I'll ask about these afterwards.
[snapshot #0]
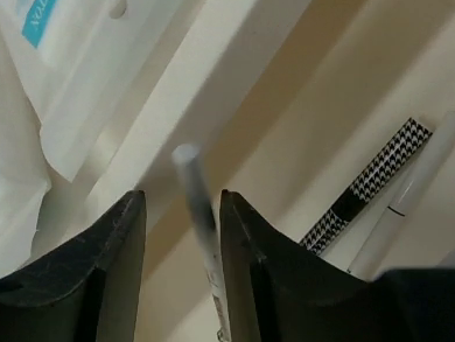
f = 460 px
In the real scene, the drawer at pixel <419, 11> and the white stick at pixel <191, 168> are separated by 10.8 centimeters, point to point.
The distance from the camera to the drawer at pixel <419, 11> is 17.6 centimeters.
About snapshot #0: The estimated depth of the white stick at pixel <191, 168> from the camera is 14.2 centimeters.
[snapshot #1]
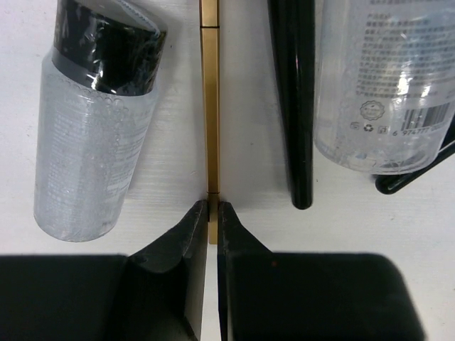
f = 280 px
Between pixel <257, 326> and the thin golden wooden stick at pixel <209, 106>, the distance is 8.9 centimeters.
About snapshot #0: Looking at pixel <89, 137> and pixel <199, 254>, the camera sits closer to pixel <89, 137>.
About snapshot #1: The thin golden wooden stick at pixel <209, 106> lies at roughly 11.1 centimeters from the camera.
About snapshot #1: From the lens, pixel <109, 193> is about 10.8 centimeters away.
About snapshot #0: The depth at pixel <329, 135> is 19.7 centimeters.
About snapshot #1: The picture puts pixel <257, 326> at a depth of 3.5 centimeters.
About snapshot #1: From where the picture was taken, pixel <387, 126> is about 7.7 centimeters away.
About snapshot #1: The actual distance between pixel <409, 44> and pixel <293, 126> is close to 4.9 centimeters.
